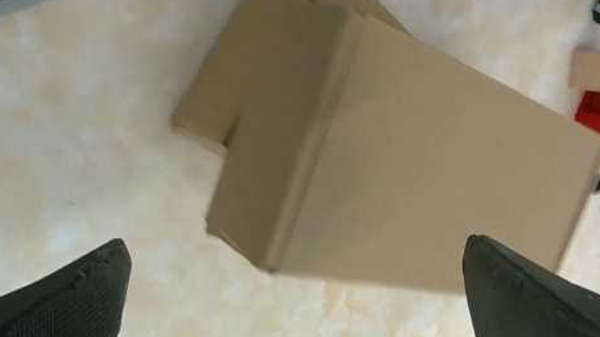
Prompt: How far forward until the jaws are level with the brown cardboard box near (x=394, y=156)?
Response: roughly 5.4cm

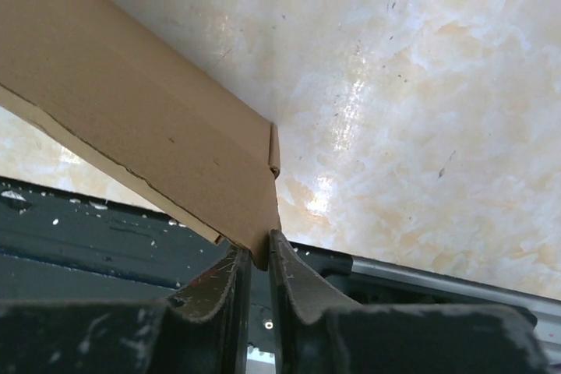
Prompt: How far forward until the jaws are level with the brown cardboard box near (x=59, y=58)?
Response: roughly 4.9cm

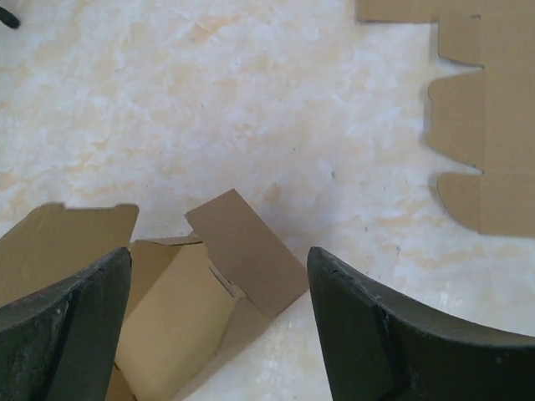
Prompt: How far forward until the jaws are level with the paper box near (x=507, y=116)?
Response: roughly 15.8cm

